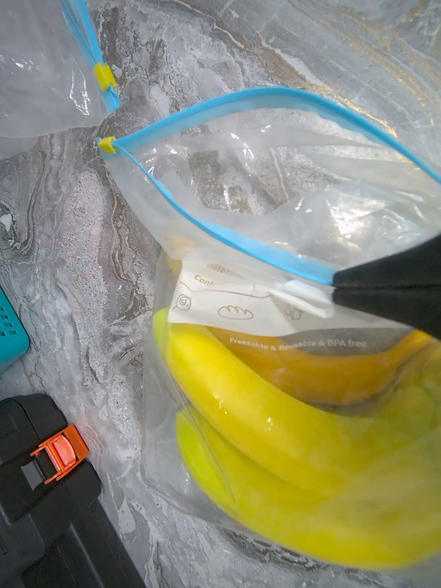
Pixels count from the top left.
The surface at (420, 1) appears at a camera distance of seventeen centimetres.
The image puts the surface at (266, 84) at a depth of twenty centimetres.
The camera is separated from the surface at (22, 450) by twenty-two centimetres.
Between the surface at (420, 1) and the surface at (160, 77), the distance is nineteen centimetres.
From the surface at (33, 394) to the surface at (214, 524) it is twenty-one centimetres.
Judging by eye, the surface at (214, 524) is twenty-three centimetres from the camera.
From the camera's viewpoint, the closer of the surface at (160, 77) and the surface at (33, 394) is the surface at (160, 77).
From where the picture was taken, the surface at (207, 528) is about twenty-three centimetres away.
